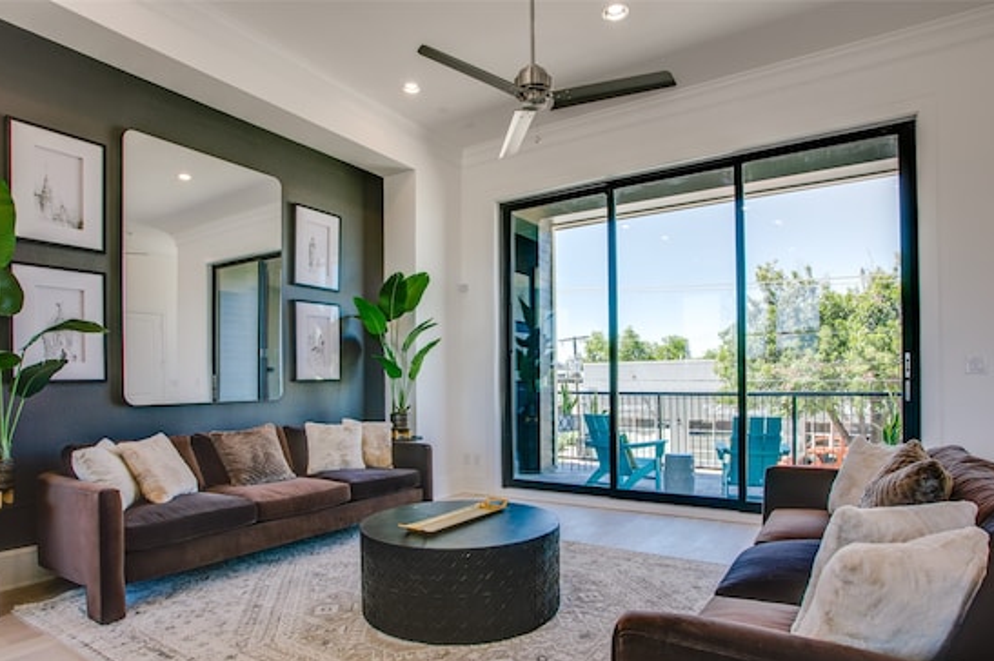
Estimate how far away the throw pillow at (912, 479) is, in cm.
181.4
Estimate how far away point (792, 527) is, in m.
2.77
